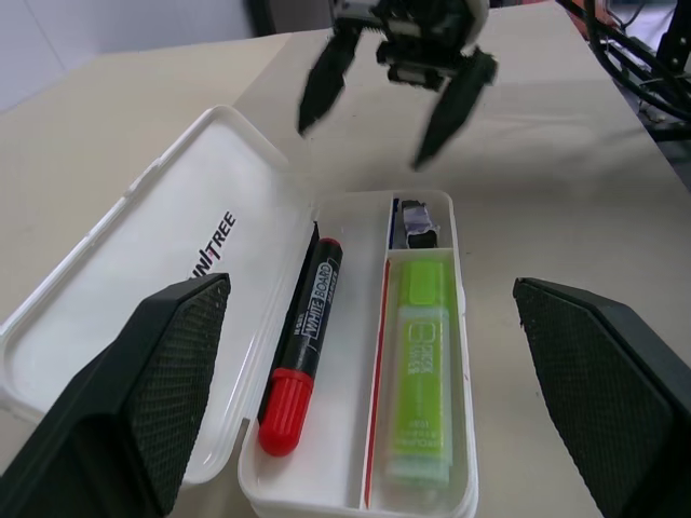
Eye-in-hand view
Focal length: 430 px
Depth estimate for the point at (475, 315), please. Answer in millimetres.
That's 217 millimetres.
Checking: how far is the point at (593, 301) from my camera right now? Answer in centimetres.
Somewhere near 8 centimetres.
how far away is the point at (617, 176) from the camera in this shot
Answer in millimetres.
285 millimetres, roughly.
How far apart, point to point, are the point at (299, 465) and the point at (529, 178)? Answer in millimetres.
About 241 millimetres, straight-line.
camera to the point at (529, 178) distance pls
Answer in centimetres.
I'd say 30 centimetres.
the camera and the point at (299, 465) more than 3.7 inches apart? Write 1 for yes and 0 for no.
1
